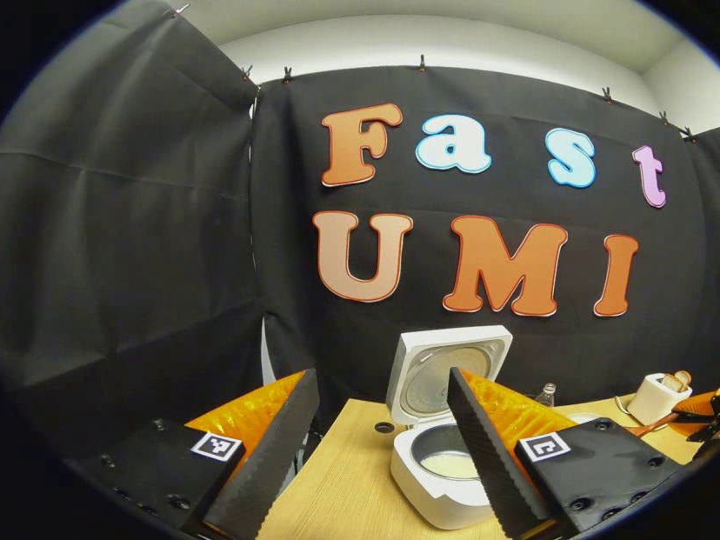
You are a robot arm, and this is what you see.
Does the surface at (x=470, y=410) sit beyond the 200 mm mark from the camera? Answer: No.
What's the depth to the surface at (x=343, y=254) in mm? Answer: 876
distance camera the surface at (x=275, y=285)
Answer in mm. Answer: 957
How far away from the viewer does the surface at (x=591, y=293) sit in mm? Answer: 646
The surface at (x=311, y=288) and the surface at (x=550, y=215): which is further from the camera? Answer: surface at (x=311, y=288)
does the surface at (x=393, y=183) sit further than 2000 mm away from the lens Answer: No.
